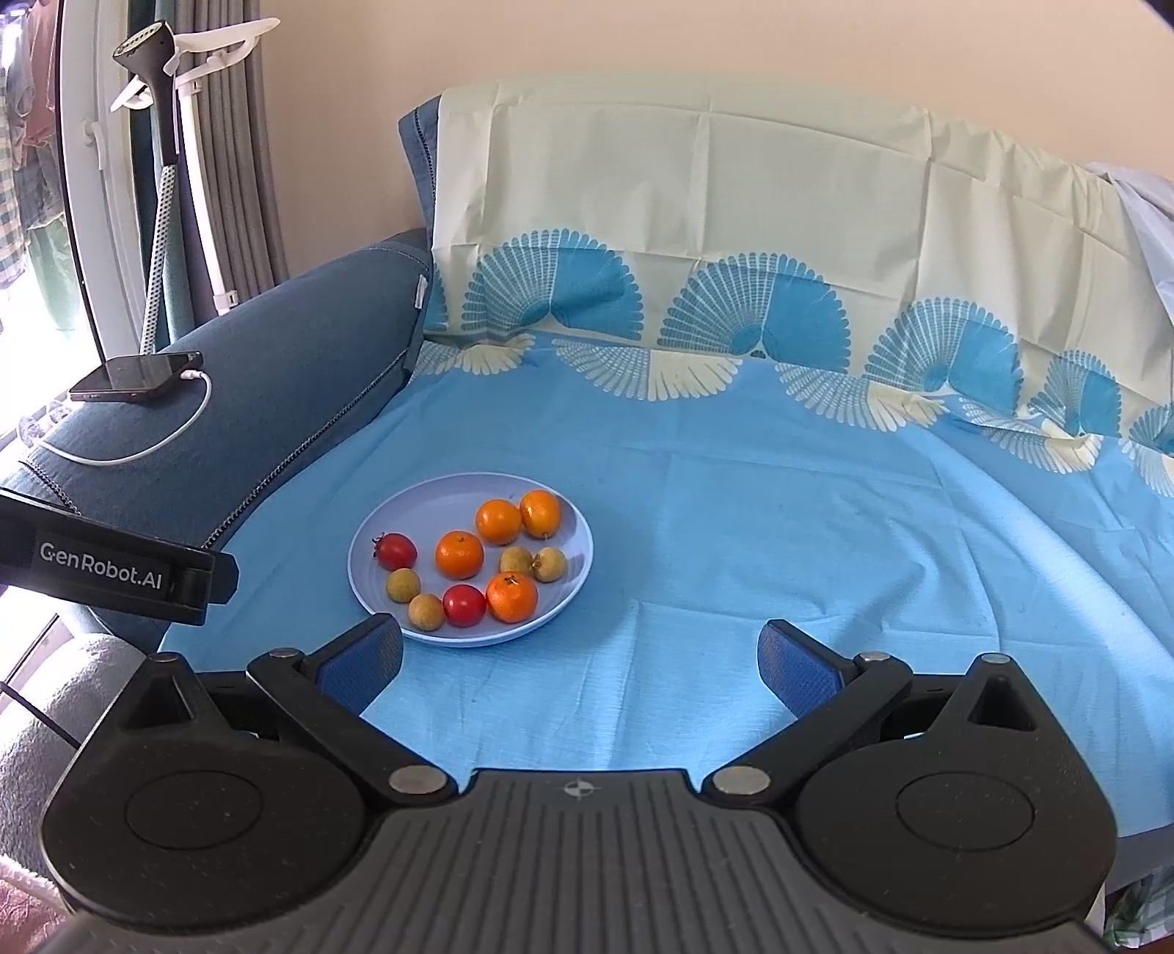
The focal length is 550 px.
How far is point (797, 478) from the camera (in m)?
0.52
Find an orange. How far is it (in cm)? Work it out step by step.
Position in the image: (461, 555)
Opposite edges: (434, 555), (483, 555)
Apparent span = 483 - 434 = 49 px
True span ≈ 3.8 cm
Distance = focal length × true span / apparent span = 550 × 3.8 / 49 = 42.7 cm
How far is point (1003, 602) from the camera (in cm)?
36.9
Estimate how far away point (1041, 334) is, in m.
0.56
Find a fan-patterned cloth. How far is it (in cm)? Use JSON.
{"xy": [734, 241], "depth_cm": 63.9}
